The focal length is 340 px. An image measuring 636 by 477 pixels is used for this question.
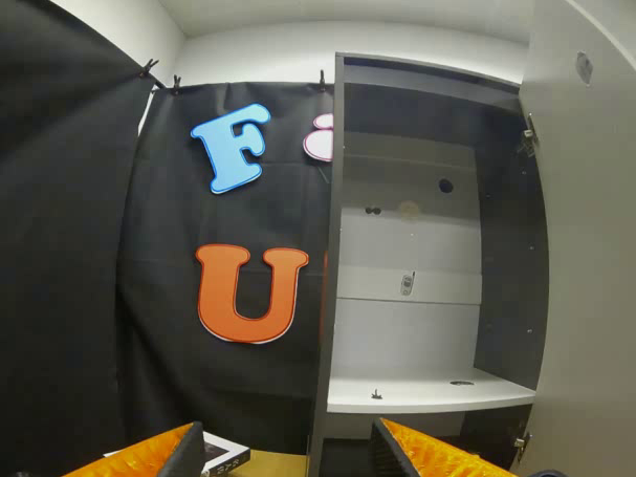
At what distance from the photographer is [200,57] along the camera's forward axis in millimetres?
1478

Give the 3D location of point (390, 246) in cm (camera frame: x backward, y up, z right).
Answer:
(-70.1, -1.8, 15.4)

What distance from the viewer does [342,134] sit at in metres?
0.463

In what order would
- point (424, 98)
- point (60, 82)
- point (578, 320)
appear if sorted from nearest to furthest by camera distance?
point (578, 320), point (424, 98), point (60, 82)

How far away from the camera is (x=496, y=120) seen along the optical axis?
0.578 m

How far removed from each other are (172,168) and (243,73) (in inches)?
29.32

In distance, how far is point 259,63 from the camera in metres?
1.386

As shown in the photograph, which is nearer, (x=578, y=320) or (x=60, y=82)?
(x=578, y=320)

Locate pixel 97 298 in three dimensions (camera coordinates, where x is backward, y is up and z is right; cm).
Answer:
(-73.8, -16.3, -58.3)

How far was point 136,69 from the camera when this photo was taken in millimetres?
932

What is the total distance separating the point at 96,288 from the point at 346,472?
775 mm

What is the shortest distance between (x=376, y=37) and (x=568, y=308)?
5.341 ft

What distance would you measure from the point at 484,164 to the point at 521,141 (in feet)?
0.589

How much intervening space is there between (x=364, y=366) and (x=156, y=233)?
0.687 metres

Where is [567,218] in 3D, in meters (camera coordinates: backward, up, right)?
(-0.398, 0.048, 0.370)

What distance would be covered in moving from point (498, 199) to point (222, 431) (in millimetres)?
935

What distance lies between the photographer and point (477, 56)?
4.414 feet

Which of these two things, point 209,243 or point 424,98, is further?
point 209,243

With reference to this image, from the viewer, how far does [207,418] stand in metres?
0.735

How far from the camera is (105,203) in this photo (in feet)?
2.656

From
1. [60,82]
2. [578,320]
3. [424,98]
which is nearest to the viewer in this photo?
[578,320]

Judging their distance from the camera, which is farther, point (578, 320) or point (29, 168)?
point (29, 168)

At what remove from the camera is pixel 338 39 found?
4.610ft
